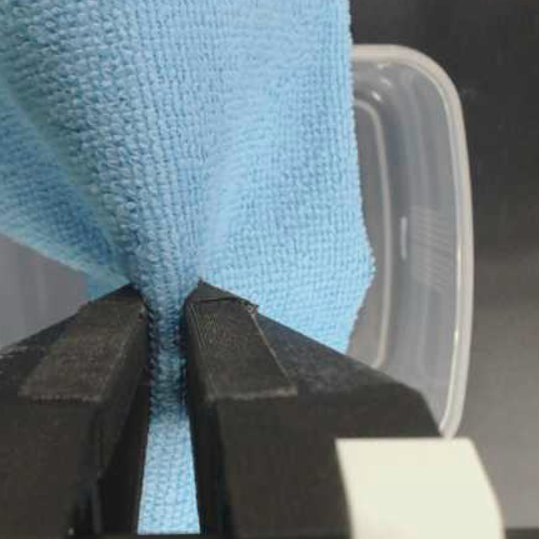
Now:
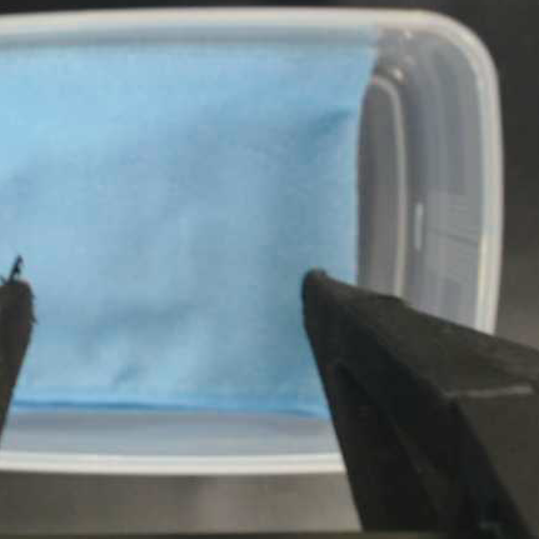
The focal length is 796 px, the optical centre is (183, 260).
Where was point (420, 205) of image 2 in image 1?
[405, 219]
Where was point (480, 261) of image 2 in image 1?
[456, 273]
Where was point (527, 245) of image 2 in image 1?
[508, 252]
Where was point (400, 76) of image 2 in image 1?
[379, 98]
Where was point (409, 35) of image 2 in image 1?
[382, 65]
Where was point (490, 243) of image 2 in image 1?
[464, 255]
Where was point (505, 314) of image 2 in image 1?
[490, 317]
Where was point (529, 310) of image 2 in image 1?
[513, 313]
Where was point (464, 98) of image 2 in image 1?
[436, 120]
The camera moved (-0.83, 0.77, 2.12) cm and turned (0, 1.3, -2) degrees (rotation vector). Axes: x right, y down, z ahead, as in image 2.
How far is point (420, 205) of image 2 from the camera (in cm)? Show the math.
In image 1: (405, 219)
Lens distortion: small
Corrected for the turn = (405, 219) rotated by (0, -1.3, 2) degrees = (387, 227)
Shift in x = 387 − 420 = -33 px
Pixels from centre = 387 − 183 = 204 px
Depth = (focal length × move right − pixels from centre × move ahead) ÷ shift = (796 × (-0.83) − 204 × 2.12) ÷ (-33) = (-660.68 − 432.48) ÷ (-33) = -1093.16 ÷ (-33) = 33.1 cm
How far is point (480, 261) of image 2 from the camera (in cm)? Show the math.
In image 1: (456, 273)
Lens distortion: small
Corrected for the turn = (456, 273) rotated by (0, -1.3, 2) degrees = (435, 282)
Shift in x = 435 − 480 = -45 px
Pixels from centre = 435 − 183 = 252 px
Depth = (focal length × move right − pixels from centre × move ahead) ÷ shift = (796 × (-0.83) − 252 × 2.12) ÷ (-45) = (-660.68 − 534.24) ÷ (-45) = -1194.92 ÷ (-45) = 26.6 cm
